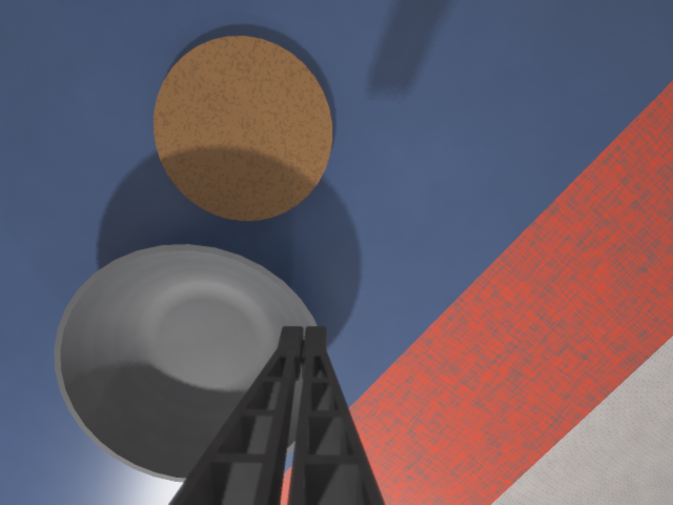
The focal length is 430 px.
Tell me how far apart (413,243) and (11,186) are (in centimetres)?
21.6

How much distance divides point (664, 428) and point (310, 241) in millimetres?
1608

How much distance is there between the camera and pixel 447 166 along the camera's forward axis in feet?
0.751

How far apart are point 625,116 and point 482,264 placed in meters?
0.104

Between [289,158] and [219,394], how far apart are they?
145mm

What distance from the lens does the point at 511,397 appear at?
0.272 m

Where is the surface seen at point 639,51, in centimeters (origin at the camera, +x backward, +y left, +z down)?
(-21.8, -15.0, -10.0)

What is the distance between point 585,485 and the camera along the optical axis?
4.598 feet

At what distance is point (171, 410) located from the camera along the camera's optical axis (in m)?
0.251

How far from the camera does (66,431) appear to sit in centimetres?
26.2

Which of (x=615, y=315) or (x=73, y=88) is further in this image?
(x=615, y=315)

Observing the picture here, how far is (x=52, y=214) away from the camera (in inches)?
8.83

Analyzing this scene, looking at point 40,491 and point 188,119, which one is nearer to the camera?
point 188,119

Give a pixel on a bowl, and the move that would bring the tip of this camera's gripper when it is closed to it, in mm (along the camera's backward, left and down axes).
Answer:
(170, 351), offset (-73, 83, 23)

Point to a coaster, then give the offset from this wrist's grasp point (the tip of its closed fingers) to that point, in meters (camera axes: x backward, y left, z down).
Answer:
(242, 128), offset (-0.041, 0.034, -0.096)

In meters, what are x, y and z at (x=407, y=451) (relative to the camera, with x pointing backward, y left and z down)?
(-0.280, -0.046, 0.129)

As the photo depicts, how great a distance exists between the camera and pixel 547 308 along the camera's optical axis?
25.6 cm

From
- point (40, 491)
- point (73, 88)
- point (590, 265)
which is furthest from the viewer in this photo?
point (40, 491)

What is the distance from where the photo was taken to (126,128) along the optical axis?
0.214 metres
